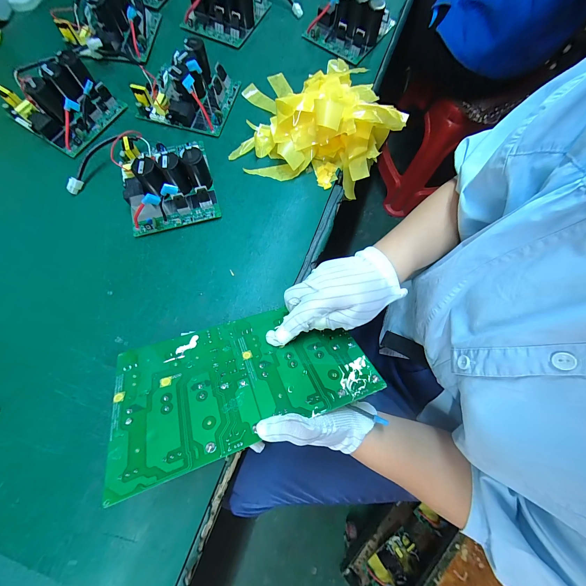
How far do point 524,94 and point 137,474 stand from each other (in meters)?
1.236

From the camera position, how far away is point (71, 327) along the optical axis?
0.326m

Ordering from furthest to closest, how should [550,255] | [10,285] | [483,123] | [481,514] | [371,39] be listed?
[483,123] > [371,39] > [10,285] > [481,514] > [550,255]

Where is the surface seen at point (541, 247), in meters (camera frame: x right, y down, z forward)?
(0.190, -0.035, 0.199)

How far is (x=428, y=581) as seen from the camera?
568mm

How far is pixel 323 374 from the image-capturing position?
10.27 inches

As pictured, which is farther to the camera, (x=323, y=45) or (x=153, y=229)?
(x=323, y=45)

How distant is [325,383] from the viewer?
254 mm

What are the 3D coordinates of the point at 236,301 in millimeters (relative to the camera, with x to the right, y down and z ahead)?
(-75, 11, 343)

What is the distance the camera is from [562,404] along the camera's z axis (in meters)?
0.186

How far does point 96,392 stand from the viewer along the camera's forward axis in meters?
0.307

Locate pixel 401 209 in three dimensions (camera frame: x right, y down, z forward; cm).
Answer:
(49.4, -38.1, 118.3)

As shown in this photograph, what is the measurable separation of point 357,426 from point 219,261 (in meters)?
0.261

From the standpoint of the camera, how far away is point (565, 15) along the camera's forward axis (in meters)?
0.586

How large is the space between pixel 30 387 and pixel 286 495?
1.108ft

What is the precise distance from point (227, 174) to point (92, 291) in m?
0.248

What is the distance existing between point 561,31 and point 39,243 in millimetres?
1183

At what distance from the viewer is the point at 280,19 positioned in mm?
502

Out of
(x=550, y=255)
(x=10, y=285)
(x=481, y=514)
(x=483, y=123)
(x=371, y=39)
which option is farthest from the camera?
(x=483, y=123)

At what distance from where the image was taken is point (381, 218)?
3.920 feet

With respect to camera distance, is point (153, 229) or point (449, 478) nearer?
point (449, 478)

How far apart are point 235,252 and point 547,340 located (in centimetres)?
32.8

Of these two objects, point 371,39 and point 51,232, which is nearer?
point 51,232
